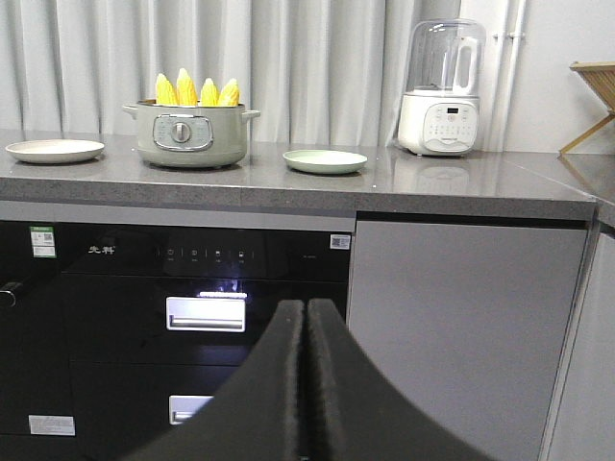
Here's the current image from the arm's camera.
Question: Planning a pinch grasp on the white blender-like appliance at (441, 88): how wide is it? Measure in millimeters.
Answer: I'd estimate 218 millimeters.

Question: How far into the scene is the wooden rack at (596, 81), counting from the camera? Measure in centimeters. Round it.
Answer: Depth: 138 centimeters.

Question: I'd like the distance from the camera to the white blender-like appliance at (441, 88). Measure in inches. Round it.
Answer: Close to 53 inches.

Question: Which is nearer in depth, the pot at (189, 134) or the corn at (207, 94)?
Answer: That's the pot.

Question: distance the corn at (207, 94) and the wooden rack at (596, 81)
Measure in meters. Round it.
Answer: Best guess: 1.10 meters.

